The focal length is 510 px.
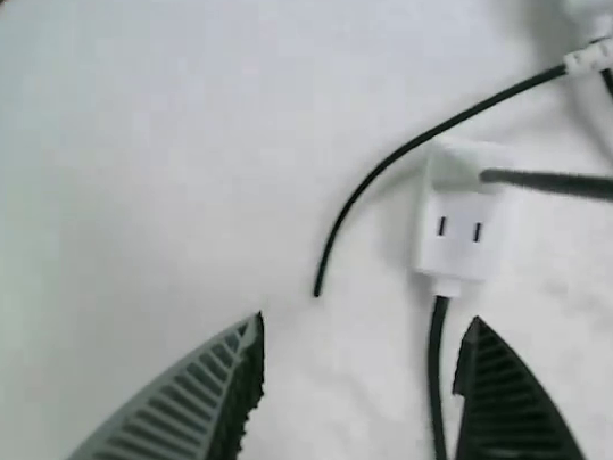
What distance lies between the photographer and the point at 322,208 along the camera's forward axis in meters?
0.22

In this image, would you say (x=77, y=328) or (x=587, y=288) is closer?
(x=587, y=288)

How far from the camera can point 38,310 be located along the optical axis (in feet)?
0.89

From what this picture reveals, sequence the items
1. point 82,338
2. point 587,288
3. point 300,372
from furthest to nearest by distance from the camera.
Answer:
point 82,338 → point 300,372 → point 587,288

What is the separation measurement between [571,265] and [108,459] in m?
0.17

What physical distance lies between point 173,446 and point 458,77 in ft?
0.57

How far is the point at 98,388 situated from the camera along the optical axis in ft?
0.85

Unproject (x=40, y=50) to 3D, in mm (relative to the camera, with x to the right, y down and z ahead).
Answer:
(-138, -93, 266)

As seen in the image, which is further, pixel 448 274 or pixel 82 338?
pixel 82 338

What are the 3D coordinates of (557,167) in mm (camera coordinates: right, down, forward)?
(94, -23, 195)

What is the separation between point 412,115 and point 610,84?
6.9 cm

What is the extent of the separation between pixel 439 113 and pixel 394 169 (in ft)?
0.09

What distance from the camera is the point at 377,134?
21.6 cm

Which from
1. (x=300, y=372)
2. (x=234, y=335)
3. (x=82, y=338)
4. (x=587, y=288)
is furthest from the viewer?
(x=82, y=338)

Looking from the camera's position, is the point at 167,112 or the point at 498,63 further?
the point at 167,112

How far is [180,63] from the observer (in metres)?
0.24

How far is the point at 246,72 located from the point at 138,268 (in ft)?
0.35

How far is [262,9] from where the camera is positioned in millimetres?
229

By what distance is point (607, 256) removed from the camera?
0.19 m

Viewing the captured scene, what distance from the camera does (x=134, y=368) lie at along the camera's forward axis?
254 mm

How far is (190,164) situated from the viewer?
0.795 ft

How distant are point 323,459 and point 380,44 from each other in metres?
0.18

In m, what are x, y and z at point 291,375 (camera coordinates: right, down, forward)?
(-0.007, 0.065, 0.229)
